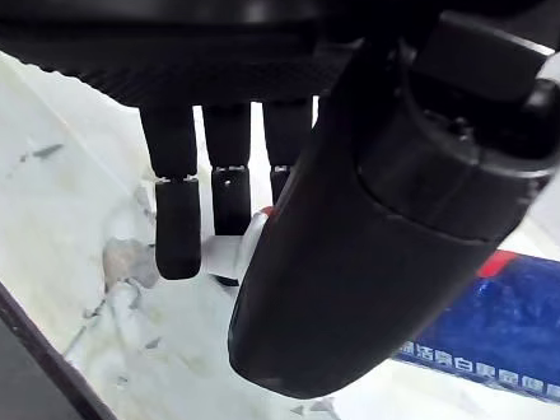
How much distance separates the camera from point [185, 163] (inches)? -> About 5.3 in.
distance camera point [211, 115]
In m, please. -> About 0.133 m.
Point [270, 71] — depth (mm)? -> About 78 mm.
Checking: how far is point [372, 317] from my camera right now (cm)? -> About 6.6 cm.
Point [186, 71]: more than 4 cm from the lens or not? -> Yes.
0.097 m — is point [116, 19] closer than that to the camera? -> Yes.
